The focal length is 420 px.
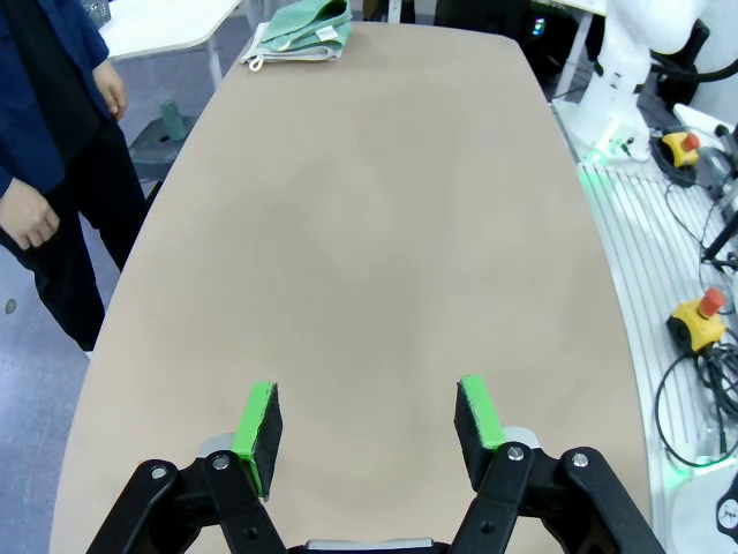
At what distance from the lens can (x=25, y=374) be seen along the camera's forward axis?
4.033ft

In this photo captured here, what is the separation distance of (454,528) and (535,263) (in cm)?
30.6

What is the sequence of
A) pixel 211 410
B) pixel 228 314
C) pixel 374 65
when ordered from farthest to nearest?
pixel 374 65
pixel 228 314
pixel 211 410

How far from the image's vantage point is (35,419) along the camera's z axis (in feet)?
3.736

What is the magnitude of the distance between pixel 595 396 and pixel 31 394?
1.749m

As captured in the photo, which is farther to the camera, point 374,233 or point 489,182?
point 489,182

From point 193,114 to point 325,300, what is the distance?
6.911ft

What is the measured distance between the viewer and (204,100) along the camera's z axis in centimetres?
213.9

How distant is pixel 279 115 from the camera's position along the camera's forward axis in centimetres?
61.3

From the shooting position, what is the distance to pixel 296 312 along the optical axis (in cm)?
42.7

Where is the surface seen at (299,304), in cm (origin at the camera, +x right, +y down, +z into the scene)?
(-7.1, 2.0, 43.2)

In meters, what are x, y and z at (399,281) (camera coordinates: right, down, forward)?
(0.034, -0.004, 0.450)

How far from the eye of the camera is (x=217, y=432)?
0.355 m

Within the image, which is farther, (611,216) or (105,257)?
(105,257)

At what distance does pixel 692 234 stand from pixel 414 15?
5.610 ft

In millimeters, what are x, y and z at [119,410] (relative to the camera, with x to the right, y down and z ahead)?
(-251, 127, 359)

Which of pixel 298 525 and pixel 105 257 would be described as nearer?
pixel 298 525

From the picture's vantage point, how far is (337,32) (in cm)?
69.1

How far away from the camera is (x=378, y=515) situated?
1.052 ft

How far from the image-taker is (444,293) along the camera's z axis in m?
0.443

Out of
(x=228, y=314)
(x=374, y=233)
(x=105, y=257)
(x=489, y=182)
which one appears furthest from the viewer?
(x=105, y=257)

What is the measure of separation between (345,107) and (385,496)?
1.811 ft

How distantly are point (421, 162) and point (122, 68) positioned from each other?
3.067 metres
